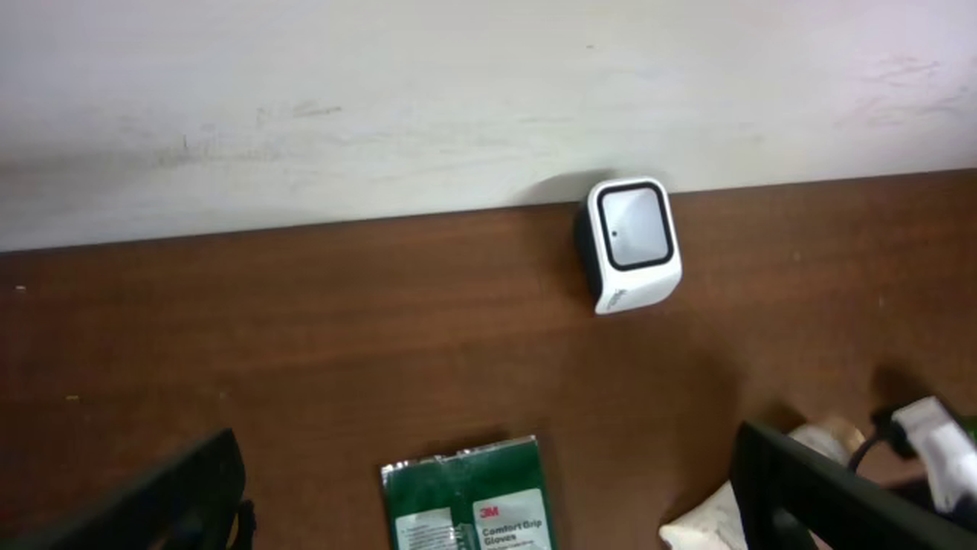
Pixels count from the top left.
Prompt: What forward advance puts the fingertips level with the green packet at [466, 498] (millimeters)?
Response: 236

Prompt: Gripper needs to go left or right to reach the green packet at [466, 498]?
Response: left

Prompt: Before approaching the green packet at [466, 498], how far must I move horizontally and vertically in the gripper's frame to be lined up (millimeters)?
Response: left by 22; down by 296

